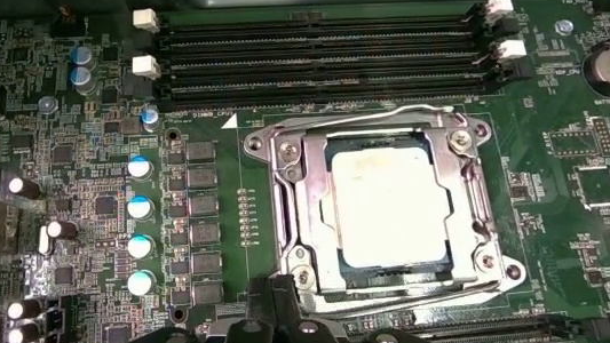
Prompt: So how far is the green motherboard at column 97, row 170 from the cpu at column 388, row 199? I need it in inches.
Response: 4.4

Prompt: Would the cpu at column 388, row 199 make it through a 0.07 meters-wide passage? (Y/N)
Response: Y

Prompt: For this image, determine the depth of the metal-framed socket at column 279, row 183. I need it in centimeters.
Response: 17.5

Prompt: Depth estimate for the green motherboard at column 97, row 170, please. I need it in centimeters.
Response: 17.7

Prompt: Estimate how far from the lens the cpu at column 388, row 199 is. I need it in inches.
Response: 6.7

